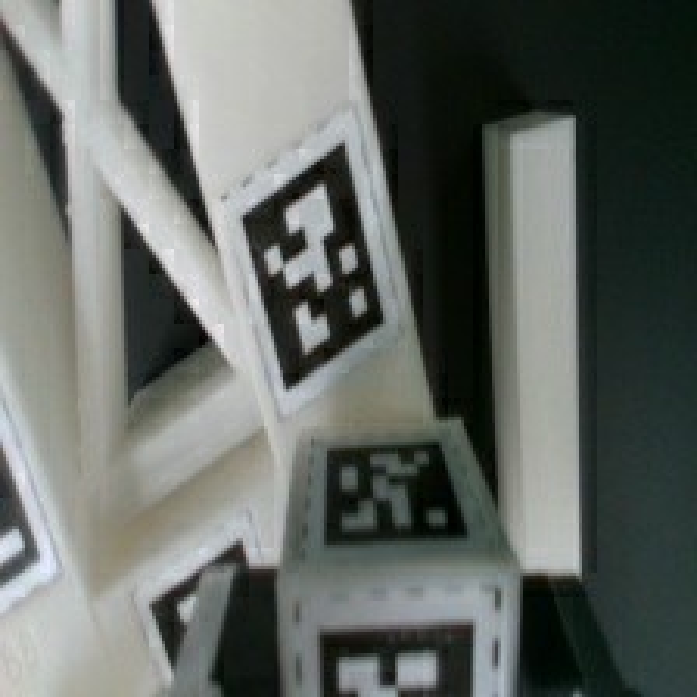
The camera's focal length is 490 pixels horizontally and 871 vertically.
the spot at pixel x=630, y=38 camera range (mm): 180
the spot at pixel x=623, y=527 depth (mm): 212
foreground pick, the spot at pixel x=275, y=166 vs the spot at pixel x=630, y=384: spot at pixel x=275, y=166
